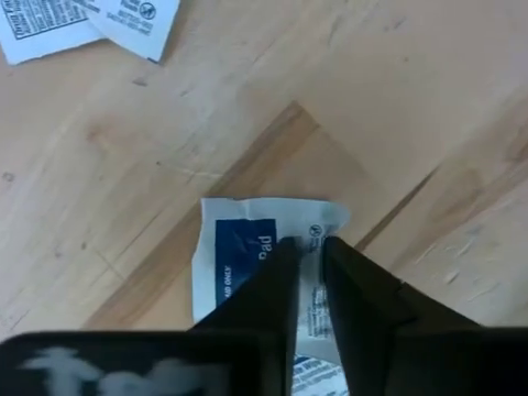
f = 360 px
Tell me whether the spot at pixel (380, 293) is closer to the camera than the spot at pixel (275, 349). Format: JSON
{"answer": false}

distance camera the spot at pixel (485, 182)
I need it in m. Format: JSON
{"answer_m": 0.08}

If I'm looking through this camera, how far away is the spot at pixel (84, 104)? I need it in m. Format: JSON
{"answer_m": 0.09}

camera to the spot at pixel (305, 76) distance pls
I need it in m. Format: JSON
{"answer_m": 0.08}

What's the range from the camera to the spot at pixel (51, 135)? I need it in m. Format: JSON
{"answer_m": 0.09}

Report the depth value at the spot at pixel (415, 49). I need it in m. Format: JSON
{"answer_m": 0.08}

